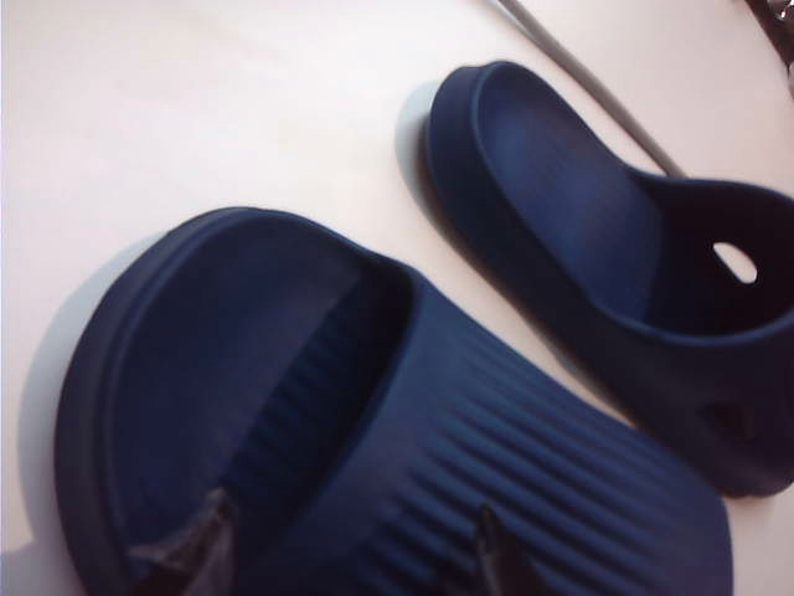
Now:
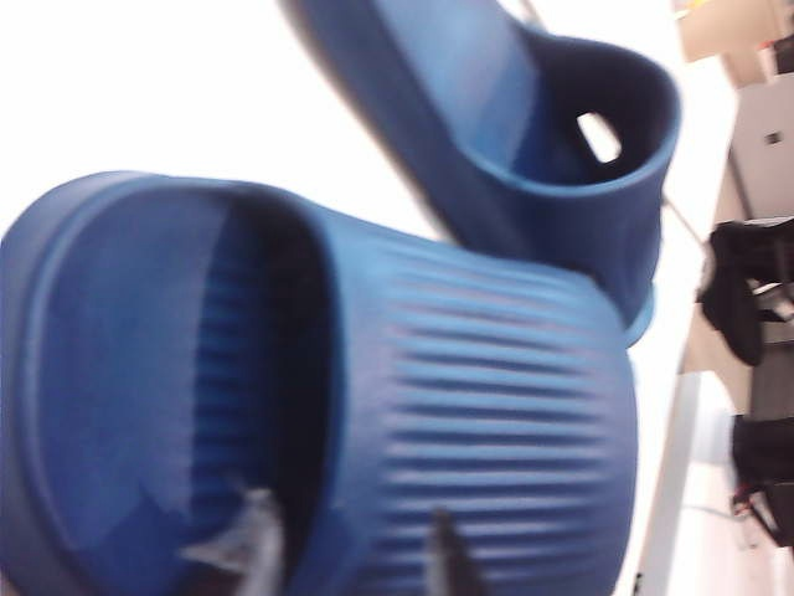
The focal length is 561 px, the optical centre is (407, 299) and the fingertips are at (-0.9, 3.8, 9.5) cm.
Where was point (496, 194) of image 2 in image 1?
[636, 346]
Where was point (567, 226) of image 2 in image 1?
[715, 371]
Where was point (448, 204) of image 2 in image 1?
[589, 353]
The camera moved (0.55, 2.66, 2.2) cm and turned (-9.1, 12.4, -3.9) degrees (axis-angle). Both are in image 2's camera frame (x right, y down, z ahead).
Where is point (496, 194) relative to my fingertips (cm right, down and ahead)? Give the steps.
Match in image 1: (636, 346)
Lens distortion: small
Without the rotation = (636, 346) rotated by (9.1, -12.4, 3.9) degrees = (503, 267)
Disparity in y = 267 − 194 = 73 px
Pixels from centre = 267 − 299 = -32 px
Depth = (focal length × move down − pixels from centre × move ahead) / disparity = (561 × 2.66 − (-32) × 2.2) / 73 = (1492.26 − (-70.4)) / 73 = 1562.66 / 73 = 21.4 cm
Right of the camera = (x − centre x) × depth / focal length = (496 − 407) × 21.4 / 561 = 3.4 cm
Down from the camera = (y − centre y) × depth / focal length = (194 − 299) × 21.4 / 561 = -4.0 cm
Offset = (right, down, depth) − fingertips = (3.4, -4.0, 21.4) − (-0.9, 3.8, 9.5) = (4.3, -7.8, 11.9) cm
If I closed now, would that point be between the fingertips? no
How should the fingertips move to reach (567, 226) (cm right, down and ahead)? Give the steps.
Match in image 1: (715, 371)
Lens distortion: small
Without the rotation = (715, 371) rotated by (9.1, -12.4, 3.9) degrees = (568, 294)
Disparity in y = 294 − 226 = 68 px
Pixels from centre = 294 − 299 = -5 px
Depth = (focal length × move down − pixels from centre × move ahead) / disparity = (561 × 2.66 − (-5) × 2.2) / 68 = (1492.26 − (-11)) / 68 = 1503.26 / 68 = 22.1 cm
Right of the camera = (x − centre x) × depth / focal length = (567 − 407) × 22.1 / 561 = 6.3 cm
Down from the camera = (y − centre y) × depth / focal length = (226 − 299) × 22.1 / 561 = -2.9 cm
Offset = (right, down, depth) − fingertips = (6.3, -2.9, 22.1) − (-0.9, 3.8, 9.5) = (7.2, -6.7, 12.6) cm
If I closed now, would that point be between the fingertips? no
